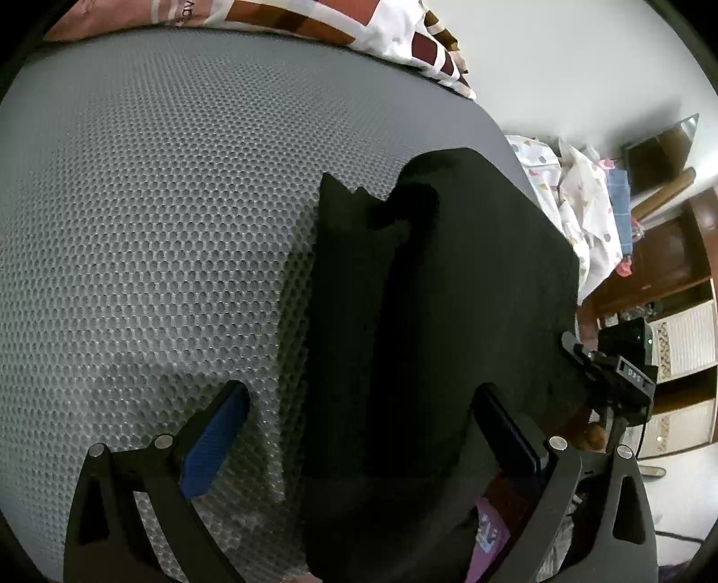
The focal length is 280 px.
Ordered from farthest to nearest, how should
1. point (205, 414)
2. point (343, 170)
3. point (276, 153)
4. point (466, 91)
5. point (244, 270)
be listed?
point (466, 91) → point (343, 170) → point (276, 153) → point (244, 270) → point (205, 414)

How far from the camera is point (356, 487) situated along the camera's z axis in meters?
0.105

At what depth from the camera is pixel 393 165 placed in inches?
8.65

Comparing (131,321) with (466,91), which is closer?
(131,321)

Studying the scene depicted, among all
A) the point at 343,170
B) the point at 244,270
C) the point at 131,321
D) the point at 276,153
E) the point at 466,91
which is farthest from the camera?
the point at 466,91

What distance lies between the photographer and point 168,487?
4.1cm

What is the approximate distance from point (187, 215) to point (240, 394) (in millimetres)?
97

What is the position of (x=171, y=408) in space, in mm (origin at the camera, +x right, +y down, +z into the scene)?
(-84, 49, 96)

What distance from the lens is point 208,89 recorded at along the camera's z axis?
144 millimetres

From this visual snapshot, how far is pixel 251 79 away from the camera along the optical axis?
16.6 cm

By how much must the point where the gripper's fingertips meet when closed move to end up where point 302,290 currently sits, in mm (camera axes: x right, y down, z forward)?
(-30, -40, 16)

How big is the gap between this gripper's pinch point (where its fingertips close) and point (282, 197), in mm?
110

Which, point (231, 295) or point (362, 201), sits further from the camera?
point (362, 201)

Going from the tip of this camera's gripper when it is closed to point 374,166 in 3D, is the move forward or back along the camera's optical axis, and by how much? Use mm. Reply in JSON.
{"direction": "forward", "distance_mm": 75}

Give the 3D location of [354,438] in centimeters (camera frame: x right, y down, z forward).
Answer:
(-0.2, 6.2, 11.3)

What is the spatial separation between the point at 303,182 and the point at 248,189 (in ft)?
0.119

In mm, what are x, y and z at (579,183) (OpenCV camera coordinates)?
(707, -374, 611)

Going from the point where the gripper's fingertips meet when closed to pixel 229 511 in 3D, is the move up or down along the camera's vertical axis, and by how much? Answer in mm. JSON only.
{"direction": "down", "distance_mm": 66}

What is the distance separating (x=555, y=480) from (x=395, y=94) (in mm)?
380

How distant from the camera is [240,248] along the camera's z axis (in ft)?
0.442

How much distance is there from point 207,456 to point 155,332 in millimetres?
67

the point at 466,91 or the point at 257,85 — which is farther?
the point at 466,91

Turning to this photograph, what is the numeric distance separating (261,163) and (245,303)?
0.093 m

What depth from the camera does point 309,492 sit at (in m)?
0.110

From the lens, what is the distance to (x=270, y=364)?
0.127 metres

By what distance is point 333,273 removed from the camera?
13.4 centimetres
